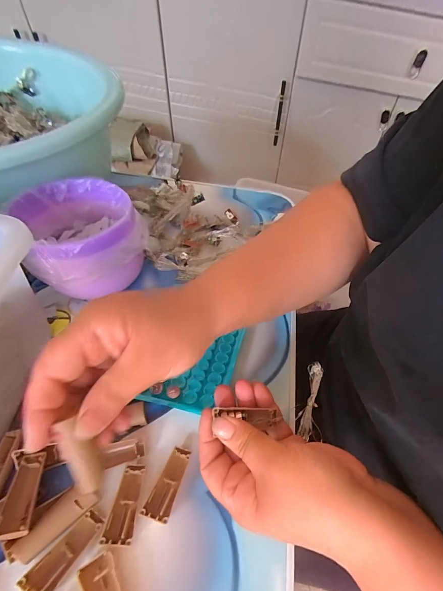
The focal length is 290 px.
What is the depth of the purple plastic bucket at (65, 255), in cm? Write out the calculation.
Edge pixels: (5, 212), (138, 212)
True size ~ 13.8 cm
Apparent size = 138 - 5 = 133 px
Distance = focal length * true size / apparent size = 290 * 13.8 / 133 = 30.1 cm
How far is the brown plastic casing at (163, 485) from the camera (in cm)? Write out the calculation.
Edge pixels: (183, 448), (152, 520)
True size ~ 5.9 cm
Apparent size = sqrt((183 - 152)**2 + (520 - 448)**2) = 78 px
Distance = focal length * true size / apparent size = 290 * 5.9 / 78 = 21.9 cm
